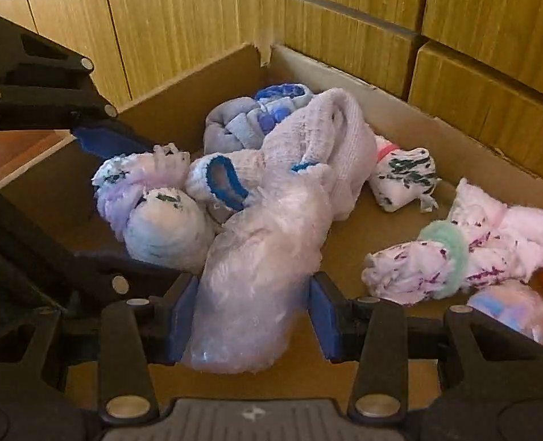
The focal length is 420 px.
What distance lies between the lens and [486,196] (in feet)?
0.628

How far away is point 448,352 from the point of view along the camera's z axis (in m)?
0.078

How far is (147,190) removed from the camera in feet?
0.565

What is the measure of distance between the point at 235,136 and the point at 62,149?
0.293 feet

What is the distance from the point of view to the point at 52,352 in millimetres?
74

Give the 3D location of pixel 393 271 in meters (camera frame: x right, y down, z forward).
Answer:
(0.049, 0.021, 0.166)

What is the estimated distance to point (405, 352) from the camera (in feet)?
0.253

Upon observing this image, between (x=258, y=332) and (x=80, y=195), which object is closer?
(x=258, y=332)

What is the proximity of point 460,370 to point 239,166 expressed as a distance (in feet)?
0.442

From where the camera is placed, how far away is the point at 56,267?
118 mm

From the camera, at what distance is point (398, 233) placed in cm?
20.8

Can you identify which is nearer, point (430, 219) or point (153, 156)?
point (153, 156)

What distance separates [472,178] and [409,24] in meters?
0.085

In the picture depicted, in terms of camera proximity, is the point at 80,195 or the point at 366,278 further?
the point at 80,195

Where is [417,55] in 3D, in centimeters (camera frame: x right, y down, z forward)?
(7.6, -8.4, 19.8)

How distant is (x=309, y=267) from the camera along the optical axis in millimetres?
142

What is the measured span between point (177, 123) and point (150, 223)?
0.290ft

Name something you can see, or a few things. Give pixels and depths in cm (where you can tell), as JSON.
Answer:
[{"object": "mint cuff", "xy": [455, 248], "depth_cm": 16.4}, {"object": "clear-wrapped pale pink roll", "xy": [256, 282]}, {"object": "pale blue-pink ball", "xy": [514, 313], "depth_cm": 14.9}]
